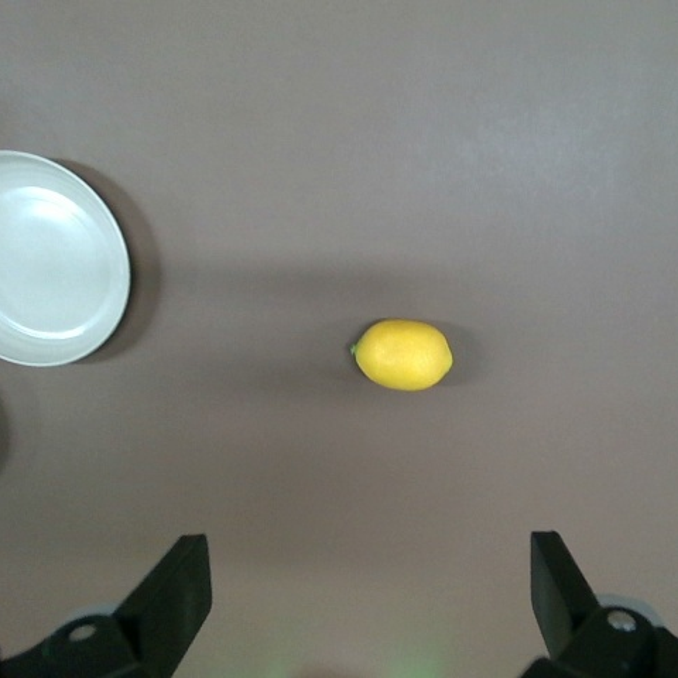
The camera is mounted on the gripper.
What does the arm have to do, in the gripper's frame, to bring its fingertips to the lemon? right 0.9 cm / up 1.3 cm / forward 31.2 cm
